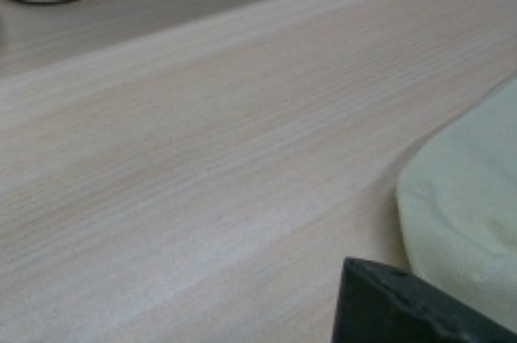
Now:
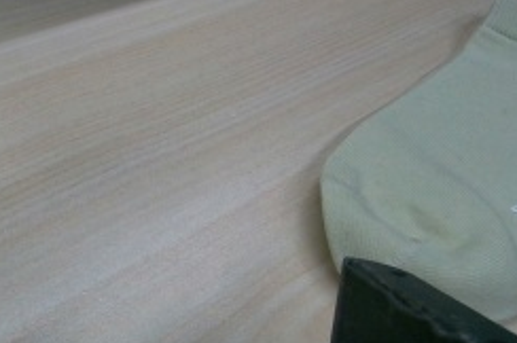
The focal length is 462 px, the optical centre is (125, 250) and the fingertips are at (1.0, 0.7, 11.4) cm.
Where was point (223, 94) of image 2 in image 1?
[289, 108]
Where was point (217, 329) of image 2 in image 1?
[299, 340]
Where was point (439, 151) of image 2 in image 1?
[516, 165]
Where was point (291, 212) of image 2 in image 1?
[365, 226]
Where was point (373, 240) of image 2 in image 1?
[458, 254]
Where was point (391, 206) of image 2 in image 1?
[471, 220]
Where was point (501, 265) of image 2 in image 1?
out of view
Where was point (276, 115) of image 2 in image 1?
[343, 129]
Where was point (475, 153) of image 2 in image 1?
out of view
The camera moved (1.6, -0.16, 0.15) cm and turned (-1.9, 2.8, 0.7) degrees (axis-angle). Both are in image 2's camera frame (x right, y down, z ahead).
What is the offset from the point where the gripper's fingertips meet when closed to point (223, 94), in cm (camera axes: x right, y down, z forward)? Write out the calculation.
In image 1: (289, 108)
Lens distortion: small
Without the rotation = (289, 108) rotated by (1.9, -2.8, -0.7) degrees = (264, 92)
Shift in x = 264 − 223 = 41 px
Pixels from centre = 264 − 125 = 139 px
Depth = (focal length × move right − pixels from centre × move ahead) / shift = (462 × 1.6 − 139 × 0.15) / 41 = (739.2 − 20.85) / 41 = 718.35 / 41 = 17.5 cm
Right of the camera = (x − centre x) × depth / focal length = (223 − 125) × 17.5 / 462 = 3.7 cm
Down from the camera = (y − centre y) × depth / focal length = (94 − 250) × 17.5 / 462 = -5.9 cm
Offset = (right, down, depth) − fingertips = (3.7, -5.9, 17.5) − (1.0, 0.7, 11.4) = (2.7, -6.6, 6.1) cm
Between the fingers? no
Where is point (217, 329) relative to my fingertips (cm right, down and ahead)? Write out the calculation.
In image 1: (299, 340)
Lens distortion: small
Without the rotation = (299, 340) rotated by (1.9, -2.8, -0.7) degrees = (274, 321)
Shift in x = 274 − 217 = 57 px
Pixels from centre = 274 − 125 = 149 px
Depth = (focal length × move right − pixels from centre × move ahead) / shift = (462 × 1.6 − 149 × 0.15) / 57 = (739.2 − 22.35) / 57 = 716.85 / 57 = 12.6 cm
Right of the camera = (x − centre x) × depth / focal length = (217 − 125) × 12.6 / 462 = 2.5 cm
Down from the camera = (y − centre y) × depth / focal length = (329 − 250) × 12.6 / 462 = 2.2 cm
Offset = (right, down, depth) − fingertips = (2.5, 2.2, 12.6) − (1.0, 0.7, 11.4) = (1.5, 1.5, 1.2) cm
Between the fingers? maybe
